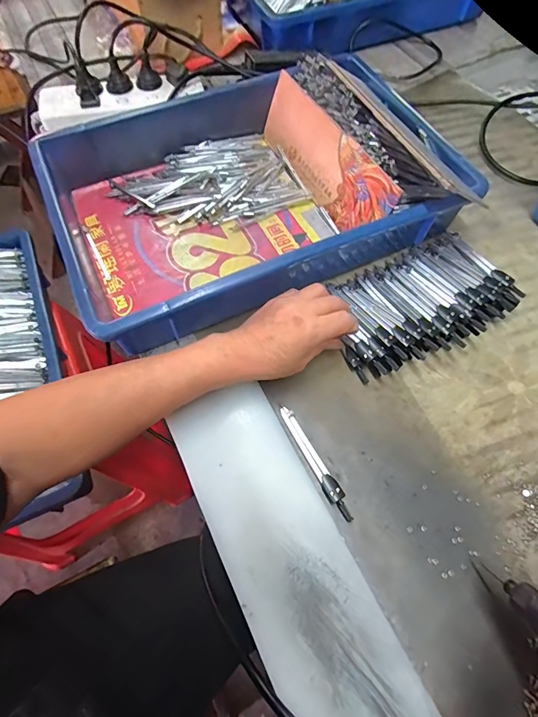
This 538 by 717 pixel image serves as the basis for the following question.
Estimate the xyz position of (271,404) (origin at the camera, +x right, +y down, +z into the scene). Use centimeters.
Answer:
(0.2, 4.4, 36.1)

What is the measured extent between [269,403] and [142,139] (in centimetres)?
36.9

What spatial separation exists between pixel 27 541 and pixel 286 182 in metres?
0.755

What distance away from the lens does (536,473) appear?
13.51 inches

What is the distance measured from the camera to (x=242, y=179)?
47.2 centimetres

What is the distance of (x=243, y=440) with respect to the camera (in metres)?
0.345

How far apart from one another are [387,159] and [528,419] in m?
0.298

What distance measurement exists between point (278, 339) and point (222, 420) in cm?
9.2

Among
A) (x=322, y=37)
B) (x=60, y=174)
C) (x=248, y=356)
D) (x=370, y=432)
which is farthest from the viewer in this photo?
(x=322, y=37)

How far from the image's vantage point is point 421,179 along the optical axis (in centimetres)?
41.7

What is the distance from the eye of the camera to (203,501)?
319 millimetres

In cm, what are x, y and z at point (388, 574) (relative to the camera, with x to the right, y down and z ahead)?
(9.5, 17.2, 30.5)

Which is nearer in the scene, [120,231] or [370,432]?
[370,432]

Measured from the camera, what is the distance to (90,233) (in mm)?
449

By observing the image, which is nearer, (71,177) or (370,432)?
(370,432)

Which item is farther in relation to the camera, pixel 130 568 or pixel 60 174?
pixel 60 174

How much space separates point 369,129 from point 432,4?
39.7 cm

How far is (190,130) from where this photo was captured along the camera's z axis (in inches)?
19.57

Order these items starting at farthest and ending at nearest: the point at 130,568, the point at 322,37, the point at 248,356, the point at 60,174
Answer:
the point at 322,37 → the point at 60,174 → the point at 130,568 → the point at 248,356

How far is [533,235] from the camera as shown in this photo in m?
0.466

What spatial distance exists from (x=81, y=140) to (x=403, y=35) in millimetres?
562

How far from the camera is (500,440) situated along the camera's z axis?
357mm

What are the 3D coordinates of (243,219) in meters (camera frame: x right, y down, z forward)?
(-0.031, -0.169, 0.464)
